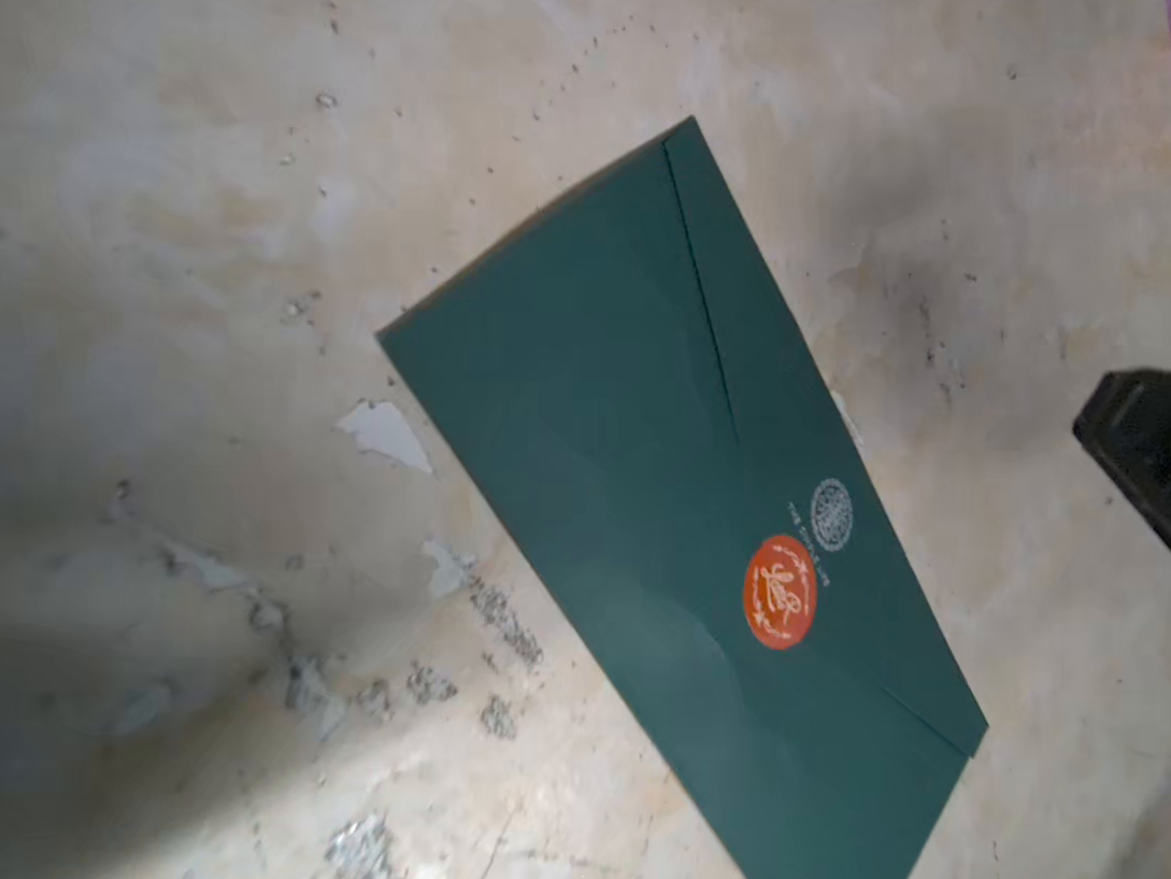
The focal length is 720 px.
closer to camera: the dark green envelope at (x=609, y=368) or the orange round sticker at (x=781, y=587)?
the dark green envelope

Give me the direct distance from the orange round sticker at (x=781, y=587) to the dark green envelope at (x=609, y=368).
7.9 centimeters

